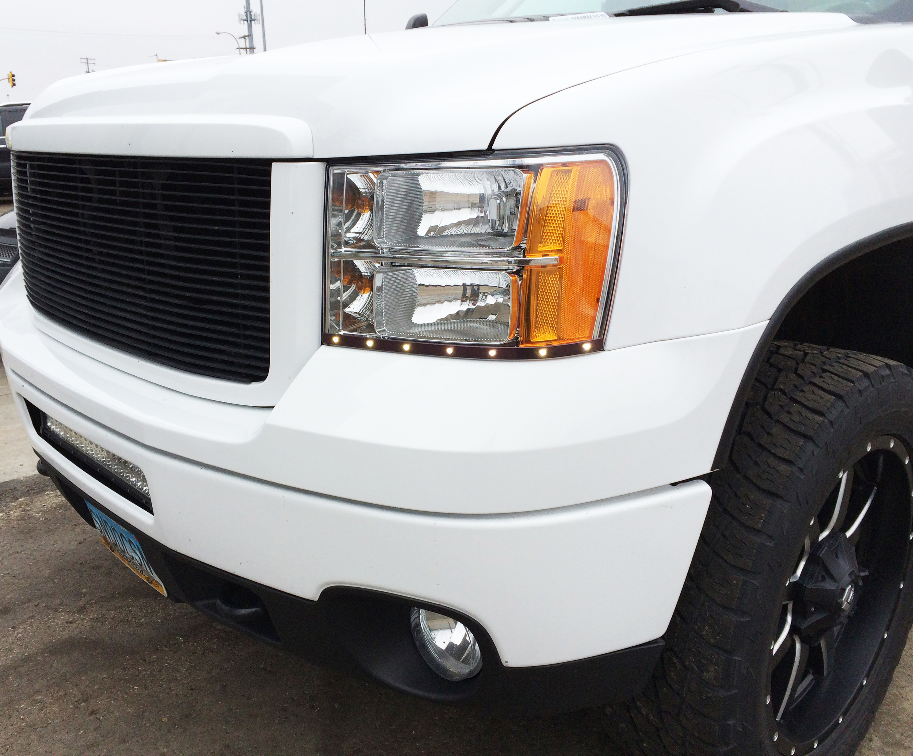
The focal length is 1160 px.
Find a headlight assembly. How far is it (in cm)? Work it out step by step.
Position in the image: (474, 256)
Endpoints: (329, 267), (616, 242)
Size in the image = sqrt((616 - 329)**2 + (267 - 242)**2) = 288 px
Real size ~ 44.2 cm
Distance = focal length * real size / size in the image = 1160 * 44.2 / 288 = 178.0 cm
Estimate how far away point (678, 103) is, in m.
1.76
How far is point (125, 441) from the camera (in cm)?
203.6
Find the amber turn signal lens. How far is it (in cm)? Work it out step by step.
Position in the image: (576, 249)
Endpoints: (552, 342), (581, 163)
Size in the image = sqrt((581 - 552)**2 + (342 - 163)**2) = 181 px
Real size ~ 27.4 cm
Distance = focal length * real size / size in the image = 1160 * 27.4 / 181 = 175.6 cm
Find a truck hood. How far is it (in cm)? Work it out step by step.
Position in the image: (400, 83)
Endpoints: (35, 121), (847, 26)
Size in the image = sqrt((847 - 35)**2 + (121 - 26)**2) = 818 px
Real size ~ 135.3 cm
Distance = focal length * real size / size in the image = 1160 * 135.3 / 818 = 191.9 cm
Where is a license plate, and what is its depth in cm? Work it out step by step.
Position in the image: (125, 548)
Endpoints: (86, 502), (166, 595)
Size in the image = sqrt((166 - 86)**2 + (595 - 502)**2) = 123 px
Real size ~ 24.7 cm
Distance = focal length * real size / size in the image = 1160 * 24.7 / 123 = 232.9 cm
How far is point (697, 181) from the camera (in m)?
1.76
